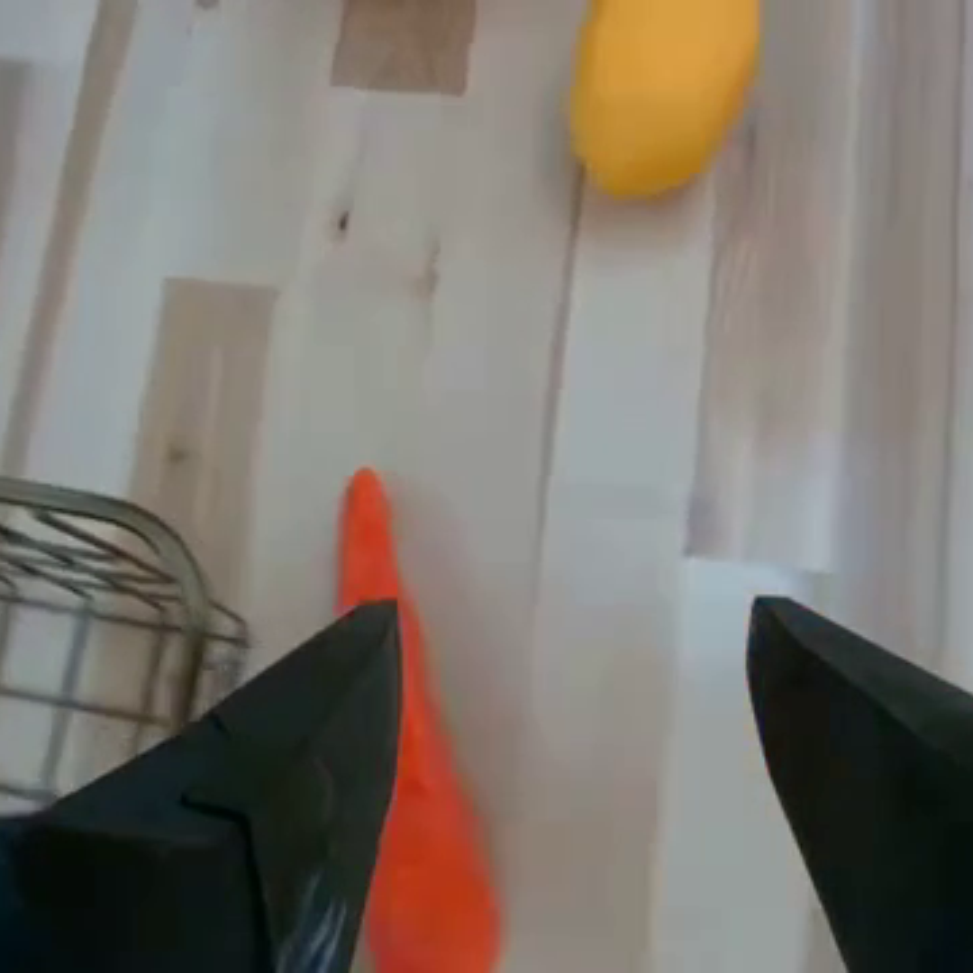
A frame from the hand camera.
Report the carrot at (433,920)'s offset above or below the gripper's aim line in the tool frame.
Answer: Down: 12.4 cm
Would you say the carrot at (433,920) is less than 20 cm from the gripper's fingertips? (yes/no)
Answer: Yes
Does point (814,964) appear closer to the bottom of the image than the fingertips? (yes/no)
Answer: Yes
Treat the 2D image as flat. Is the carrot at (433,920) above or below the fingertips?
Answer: Below
